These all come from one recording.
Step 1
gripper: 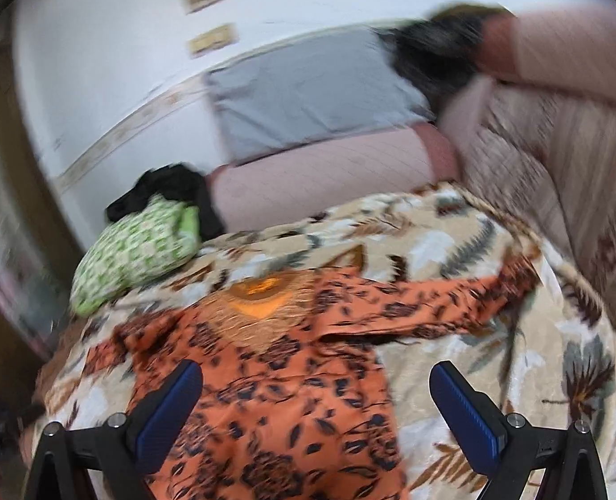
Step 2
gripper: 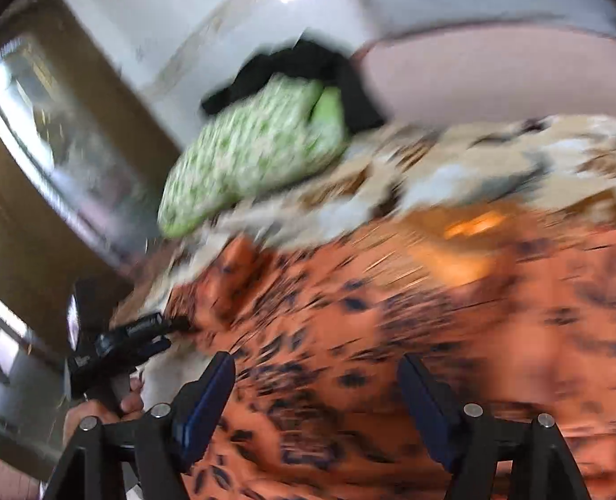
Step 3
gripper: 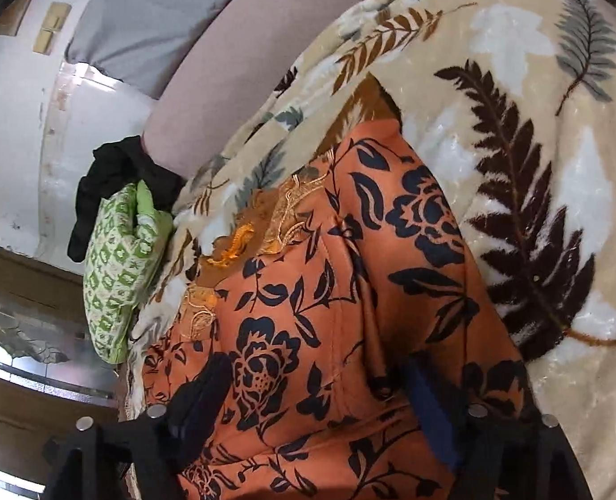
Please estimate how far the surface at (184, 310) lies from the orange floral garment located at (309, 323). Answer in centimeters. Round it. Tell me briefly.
I get 24 centimetres.

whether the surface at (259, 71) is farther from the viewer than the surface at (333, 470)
yes

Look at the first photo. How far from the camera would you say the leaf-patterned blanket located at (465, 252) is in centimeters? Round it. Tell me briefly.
I'd say 47 centimetres.

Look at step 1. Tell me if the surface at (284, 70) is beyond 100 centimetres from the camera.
no

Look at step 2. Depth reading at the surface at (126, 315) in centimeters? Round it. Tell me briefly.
That's 56 centimetres.

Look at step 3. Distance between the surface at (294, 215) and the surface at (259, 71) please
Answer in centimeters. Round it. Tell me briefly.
I get 30 centimetres.

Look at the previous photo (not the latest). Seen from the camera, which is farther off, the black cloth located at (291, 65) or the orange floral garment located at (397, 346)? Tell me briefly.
The black cloth is the more distant one.

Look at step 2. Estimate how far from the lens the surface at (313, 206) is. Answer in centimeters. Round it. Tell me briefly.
Approximately 41 centimetres.

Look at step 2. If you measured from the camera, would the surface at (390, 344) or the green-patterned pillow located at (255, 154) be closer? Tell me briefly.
The surface at (390, 344) is in front.

